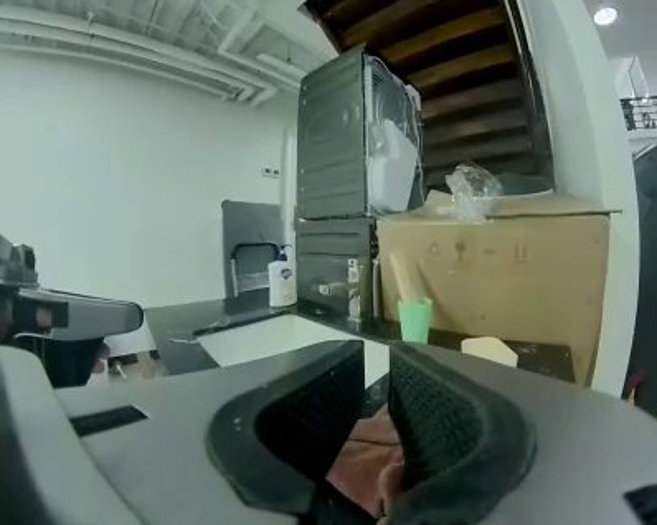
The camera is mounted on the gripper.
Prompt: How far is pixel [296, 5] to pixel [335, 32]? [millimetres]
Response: about 381 mm

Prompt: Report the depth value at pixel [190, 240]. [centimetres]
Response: about 229.8 cm

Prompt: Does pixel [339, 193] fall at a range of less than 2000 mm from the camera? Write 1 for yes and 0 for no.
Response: 1

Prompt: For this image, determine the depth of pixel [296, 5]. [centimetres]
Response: about 120.2 cm

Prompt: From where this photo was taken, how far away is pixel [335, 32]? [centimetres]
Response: about 144.3 cm

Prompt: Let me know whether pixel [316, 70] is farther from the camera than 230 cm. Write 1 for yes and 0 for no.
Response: 0

